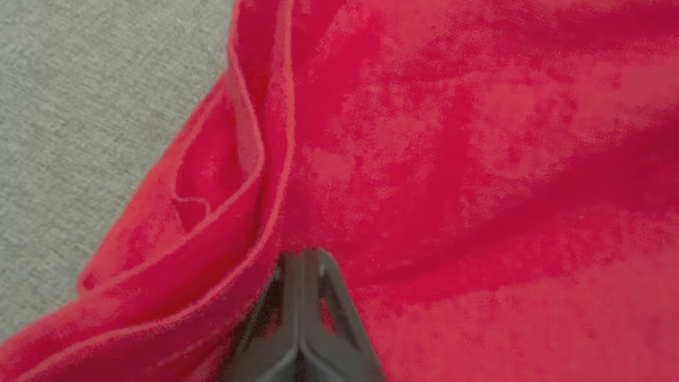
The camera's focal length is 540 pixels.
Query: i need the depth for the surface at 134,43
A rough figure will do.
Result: 7 inches
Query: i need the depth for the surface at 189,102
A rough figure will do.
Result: 6 inches
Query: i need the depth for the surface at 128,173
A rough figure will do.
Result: 6 inches
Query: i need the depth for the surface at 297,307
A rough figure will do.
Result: 3 inches
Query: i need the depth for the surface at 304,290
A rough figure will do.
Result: 4 inches
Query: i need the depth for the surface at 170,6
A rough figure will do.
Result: 7 inches
